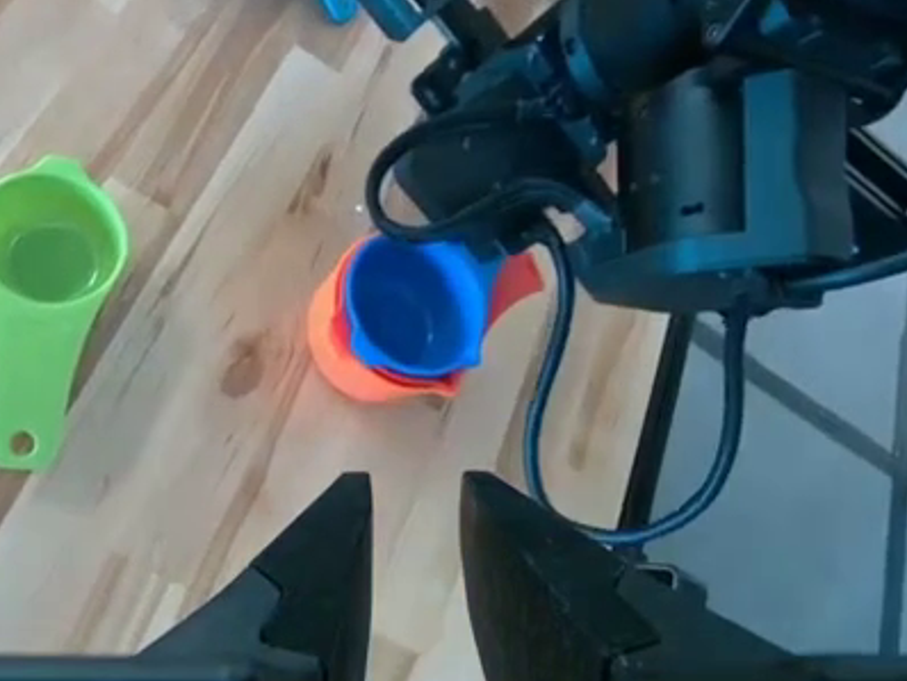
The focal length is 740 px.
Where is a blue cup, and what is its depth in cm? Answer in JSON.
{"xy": [420, 283], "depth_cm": 35.8}
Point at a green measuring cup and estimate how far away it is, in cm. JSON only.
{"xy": [44, 228], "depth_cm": 35.3}
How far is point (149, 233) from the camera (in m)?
0.38
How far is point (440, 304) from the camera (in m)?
0.36
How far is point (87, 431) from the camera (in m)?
0.35
